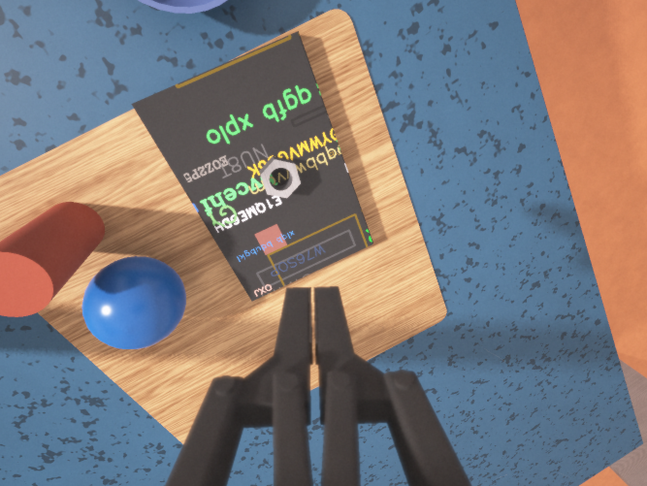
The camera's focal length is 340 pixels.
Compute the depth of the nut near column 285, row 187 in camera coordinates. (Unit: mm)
The nut near column 285, row 187 sits about 251 millimetres away.
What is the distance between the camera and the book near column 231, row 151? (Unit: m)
Close to 0.241 metres.
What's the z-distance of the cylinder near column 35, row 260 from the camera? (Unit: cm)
17.5 centimetres.
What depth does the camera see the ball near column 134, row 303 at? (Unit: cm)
It's 22.0 centimetres away.
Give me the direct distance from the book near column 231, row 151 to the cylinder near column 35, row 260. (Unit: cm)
roughly 12.9 centimetres
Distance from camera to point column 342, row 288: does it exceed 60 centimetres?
no
